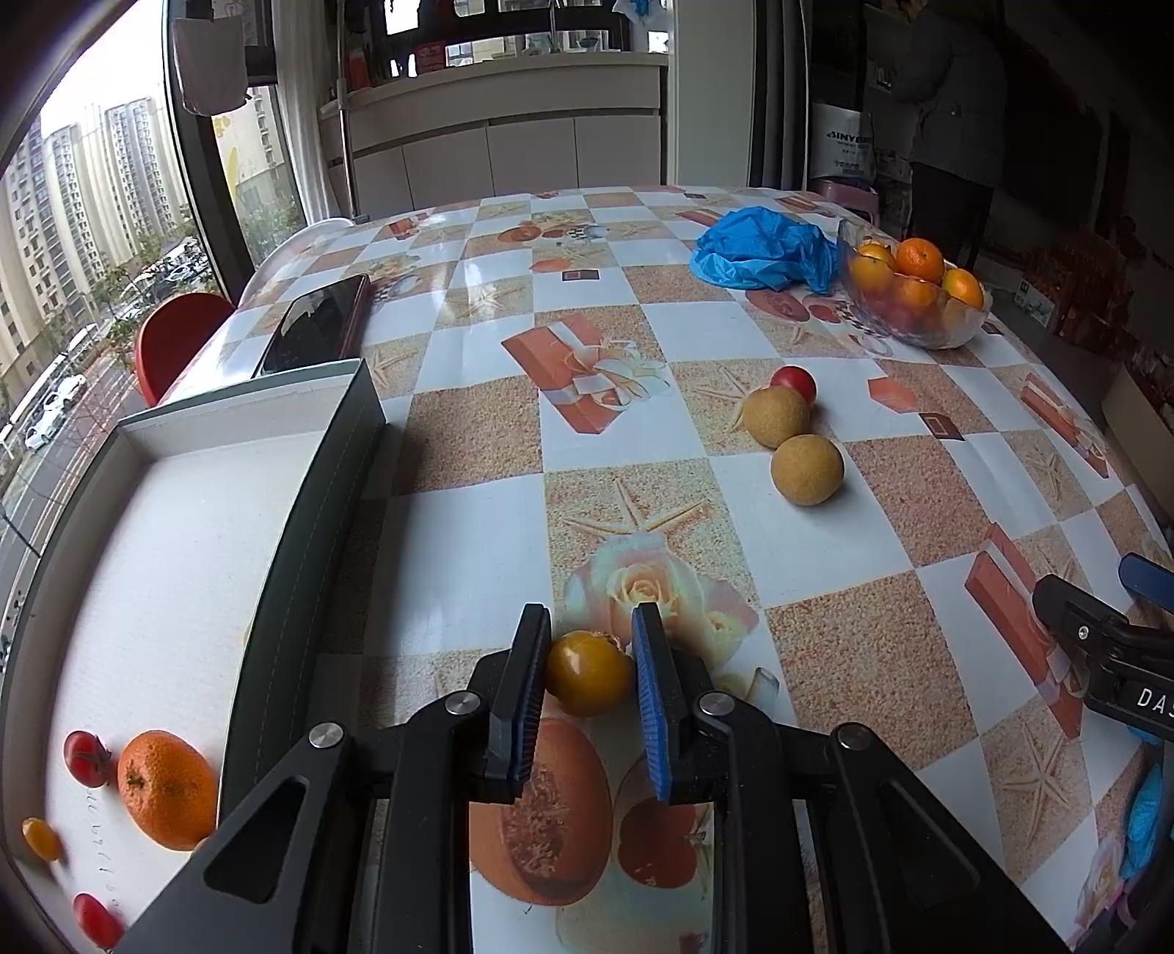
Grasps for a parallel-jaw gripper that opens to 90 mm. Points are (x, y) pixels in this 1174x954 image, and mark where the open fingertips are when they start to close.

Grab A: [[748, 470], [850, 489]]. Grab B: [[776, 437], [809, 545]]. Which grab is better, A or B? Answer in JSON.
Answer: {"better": "A", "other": "blocked"}

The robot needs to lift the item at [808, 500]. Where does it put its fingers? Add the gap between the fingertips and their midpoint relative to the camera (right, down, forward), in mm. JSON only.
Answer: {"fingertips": [[731, 522], [856, 457]], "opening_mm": 70, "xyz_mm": [78, -5, 154]}

